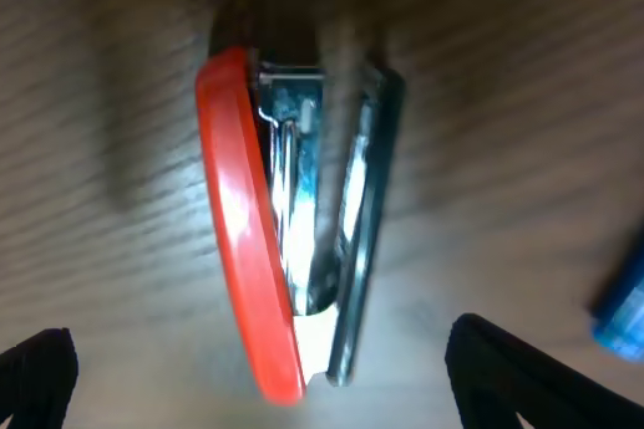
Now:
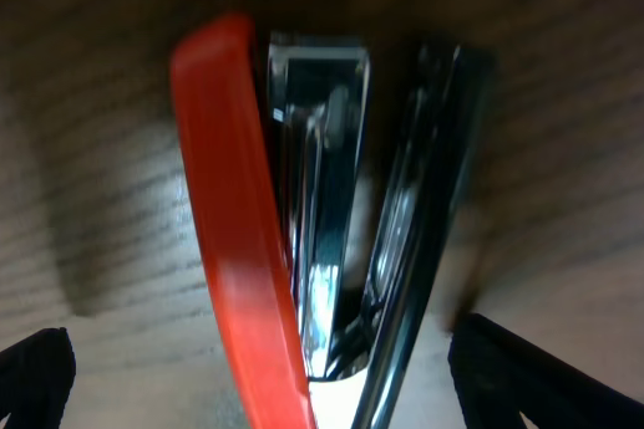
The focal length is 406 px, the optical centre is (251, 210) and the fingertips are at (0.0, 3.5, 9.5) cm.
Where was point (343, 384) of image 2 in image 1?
[319, 316]
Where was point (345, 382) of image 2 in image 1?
[321, 314]
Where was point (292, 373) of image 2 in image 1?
[280, 314]
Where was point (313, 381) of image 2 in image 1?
[296, 316]
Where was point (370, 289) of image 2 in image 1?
[339, 246]
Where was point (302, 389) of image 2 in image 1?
[288, 325]
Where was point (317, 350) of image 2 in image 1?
[298, 290]
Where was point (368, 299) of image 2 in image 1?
[337, 254]
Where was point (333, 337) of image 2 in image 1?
[311, 279]
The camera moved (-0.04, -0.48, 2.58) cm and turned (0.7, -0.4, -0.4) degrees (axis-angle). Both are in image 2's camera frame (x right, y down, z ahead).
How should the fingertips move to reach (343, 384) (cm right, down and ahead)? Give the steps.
Same point in image 1: (319, 316)
Lens distortion: small
Without the rotation = (319, 316) rotated by (-0.7, 0.4, 0.4) degrees = (321, 322)
Shift in y = 322 - 384 = -62 px
Pixels from centre = 322 - 210 = 112 px
Depth = (focal length × move down - pixels from centre × move ahead) / shift = (406 × (-0.48) - 112 × 2.58) / (-62) = (-194.88 - 288.96) / (-62) = -483.84 / (-62) = 7.8 cm
Right of the camera = (x - centre x) × depth / focal length = (343 - 251) × 7.8 / 406 = 1.8 cm
Down from the camera = (y - centre y) × depth / focal length = (384 - 210) × 7.8 / 406 = 3.3 cm
Offset = (right, down, depth) - fingertips = (1.8, 3.3, 7.8) - (0.0, 3.5, 9.5) = (1.8, -0.2, -1.7) cm
Between the fingers? yes
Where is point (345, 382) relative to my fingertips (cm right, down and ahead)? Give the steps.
Same point in image 1: (321, 314)
Lens distortion: small
Without the rotation = (321, 314) rotated by (-0.7, 0.4, 0.4) degrees = (323, 320)
Shift in y = 320 - 382 = -62 px
Pixels from centre = 320 - 210 = 110 px
Depth = (focal length × move down - pixels from centre × move ahead) / shift = (406 × (-0.48) - 110 × 2.58) / (-62) = (-194.88 - 283.8) / (-62) = -478.68 / (-62) = 7.7 cm
Right of the camera = (x - centre x) × depth / focal length = (345 - 251) × 7.7 / 406 = 1.8 cm
Down from the camera = (y - centre y) × depth / focal length = (382 - 210) × 7.7 / 406 = 3.3 cm
Offset = (right, down, depth) - fingertips = (1.8, 3.3, 7.7) - (0.0, 3.5, 9.5) = (1.8, -0.2, -1.8) cm
Between the fingers? yes
